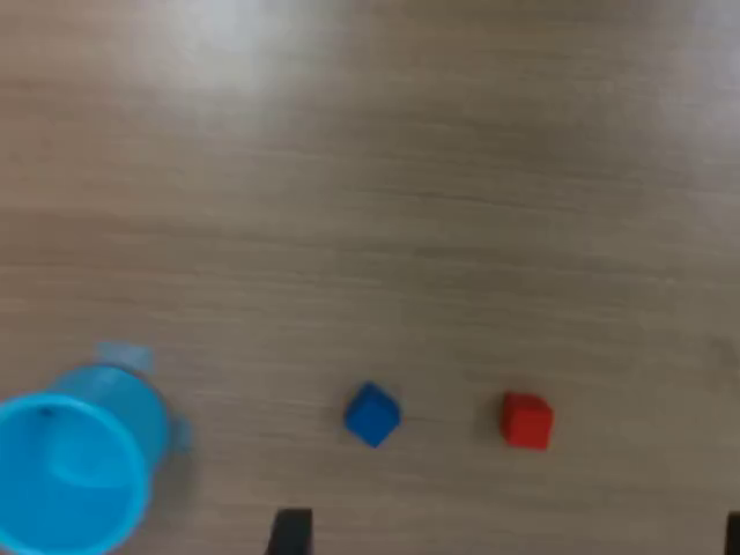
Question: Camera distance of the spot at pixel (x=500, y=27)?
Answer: Approximately 41.0 centimeters.

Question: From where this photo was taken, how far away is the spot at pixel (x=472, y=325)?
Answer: Approximately 44.5 centimeters.

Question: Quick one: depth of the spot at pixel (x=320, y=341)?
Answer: Approximately 44.5 centimeters.

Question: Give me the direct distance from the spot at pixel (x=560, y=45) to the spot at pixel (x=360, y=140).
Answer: Approximately 12.7 centimeters.

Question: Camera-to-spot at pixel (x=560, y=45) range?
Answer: Approximately 41.2 centimeters.

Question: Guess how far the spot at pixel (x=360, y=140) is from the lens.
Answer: Approximately 42.1 centimeters.

